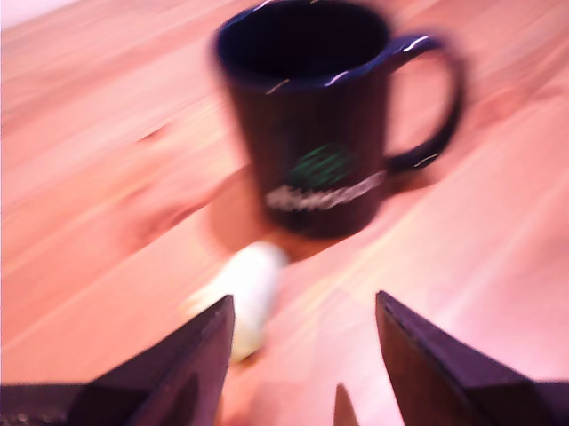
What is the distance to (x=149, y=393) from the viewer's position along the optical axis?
78 mm

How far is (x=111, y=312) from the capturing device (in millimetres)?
206

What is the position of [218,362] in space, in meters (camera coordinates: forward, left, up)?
(0.114, 0.018, -0.042)

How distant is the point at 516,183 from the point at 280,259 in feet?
0.46

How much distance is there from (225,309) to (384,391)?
3.41 inches

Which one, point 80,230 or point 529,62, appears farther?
point 529,62

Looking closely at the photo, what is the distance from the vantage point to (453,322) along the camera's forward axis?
181mm

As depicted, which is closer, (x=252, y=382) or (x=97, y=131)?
(x=252, y=382)

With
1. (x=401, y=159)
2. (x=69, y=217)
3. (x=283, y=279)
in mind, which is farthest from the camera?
(x=69, y=217)

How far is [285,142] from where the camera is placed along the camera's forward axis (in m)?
0.17

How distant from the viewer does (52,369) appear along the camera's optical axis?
0.19 m

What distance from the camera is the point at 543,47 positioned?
1.042 feet

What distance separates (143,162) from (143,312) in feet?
0.39

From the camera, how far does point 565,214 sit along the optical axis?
0.21 metres

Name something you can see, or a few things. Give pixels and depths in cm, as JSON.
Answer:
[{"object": "cup", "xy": [320, 115], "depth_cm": 15.9}]

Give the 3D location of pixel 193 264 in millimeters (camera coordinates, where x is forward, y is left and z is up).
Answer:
(220, 49, -28)

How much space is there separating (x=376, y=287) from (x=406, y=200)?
61 millimetres

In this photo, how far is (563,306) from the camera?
0.589 ft
